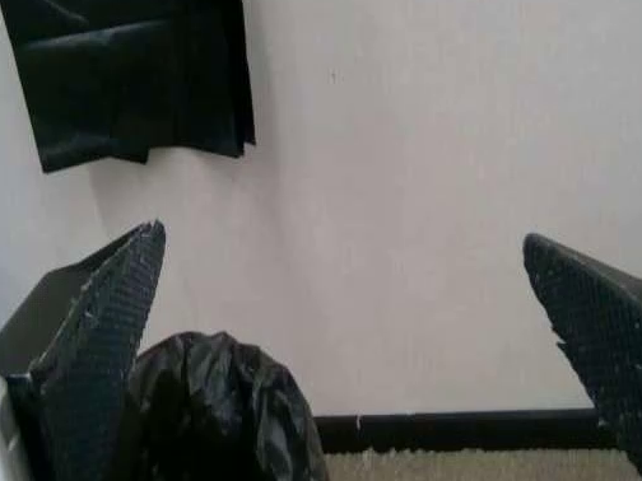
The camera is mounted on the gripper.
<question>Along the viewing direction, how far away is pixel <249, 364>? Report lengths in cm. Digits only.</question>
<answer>38.6</answer>
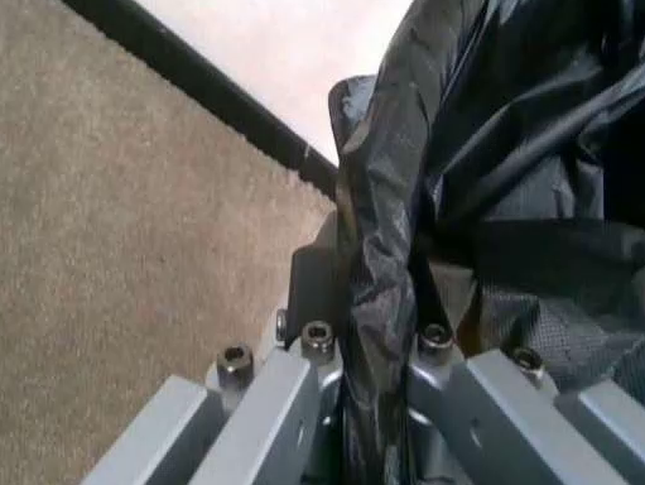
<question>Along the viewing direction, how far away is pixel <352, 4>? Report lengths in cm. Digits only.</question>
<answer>45.7</answer>
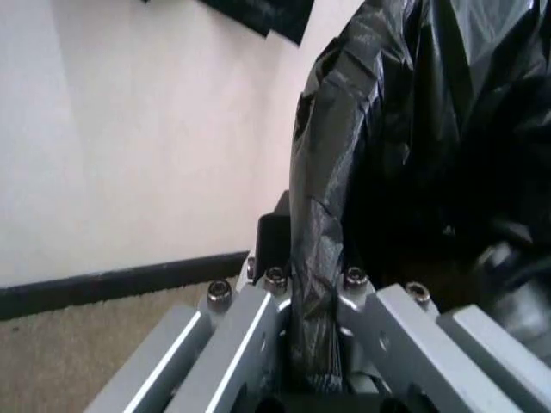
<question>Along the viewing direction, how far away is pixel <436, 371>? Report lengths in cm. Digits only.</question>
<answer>6.1</answer>
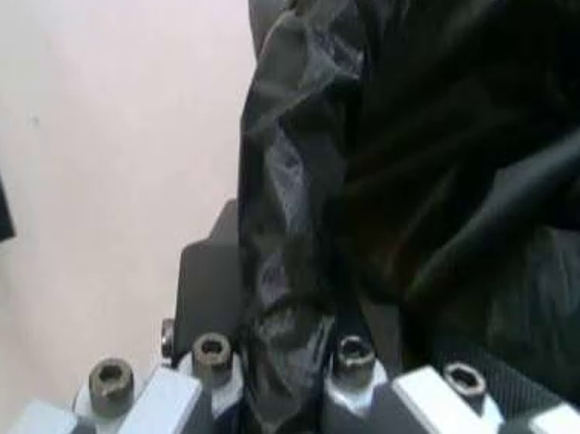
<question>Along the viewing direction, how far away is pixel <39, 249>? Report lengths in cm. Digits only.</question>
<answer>45.8</answer>
